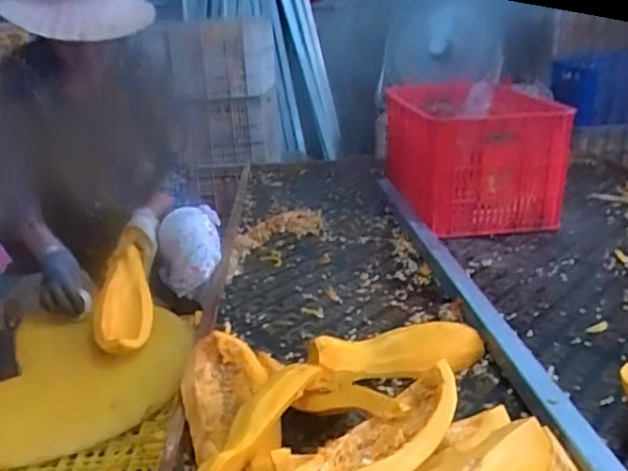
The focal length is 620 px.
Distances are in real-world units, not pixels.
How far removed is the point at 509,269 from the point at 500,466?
0.732 meters

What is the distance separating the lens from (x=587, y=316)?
3.810 feet

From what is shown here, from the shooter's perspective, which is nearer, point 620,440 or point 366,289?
point 620,440

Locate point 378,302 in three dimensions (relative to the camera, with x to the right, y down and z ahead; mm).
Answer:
(128, 134, 1227)

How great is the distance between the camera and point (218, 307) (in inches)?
48.02

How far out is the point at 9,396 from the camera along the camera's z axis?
0.970m

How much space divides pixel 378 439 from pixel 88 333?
61.6 cm

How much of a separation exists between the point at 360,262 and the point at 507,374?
1.680ft

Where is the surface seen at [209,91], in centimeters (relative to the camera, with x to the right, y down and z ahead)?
(-37.8, -52.0, 222.7)

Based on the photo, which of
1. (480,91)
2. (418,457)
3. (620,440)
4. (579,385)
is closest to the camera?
(418,457)

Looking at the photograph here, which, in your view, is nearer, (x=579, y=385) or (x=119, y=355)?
(x=579, y=385)

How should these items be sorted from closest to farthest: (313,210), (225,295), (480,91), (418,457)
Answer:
(418,457) < (225,295) < (313,210) < (480,91)

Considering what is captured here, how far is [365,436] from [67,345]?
628 millimetres

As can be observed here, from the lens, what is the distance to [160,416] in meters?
0.948

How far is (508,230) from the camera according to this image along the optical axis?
157.2 centimetres

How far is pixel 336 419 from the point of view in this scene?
879 mm

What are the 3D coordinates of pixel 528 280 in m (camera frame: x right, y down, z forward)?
(0.458, 0.096, 1.314)

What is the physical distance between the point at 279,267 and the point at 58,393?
57.2 cm

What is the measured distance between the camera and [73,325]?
3.821 feet

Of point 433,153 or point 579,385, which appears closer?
point 579,385

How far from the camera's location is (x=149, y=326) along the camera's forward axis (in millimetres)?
1099

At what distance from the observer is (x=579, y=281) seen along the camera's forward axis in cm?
129.4

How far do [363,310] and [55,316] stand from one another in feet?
2.048
